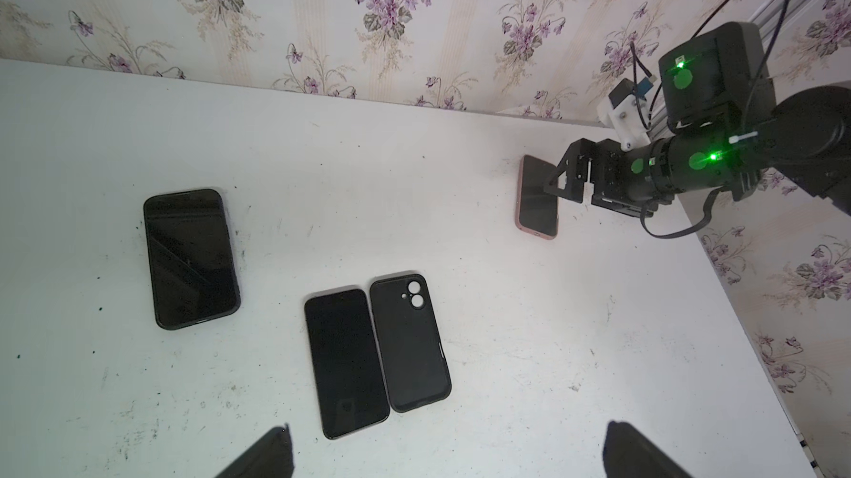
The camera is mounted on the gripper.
**Question:** gripper has to go left to reach the black phone case near <417, 380>? (yes/no)
**Answer:** yes

**Question:** How far forward along the tool axis does the black phone case near <417, 380> sit relative to the gripper's fingertips in mm? Leave out the unit.
**Answer:** 220

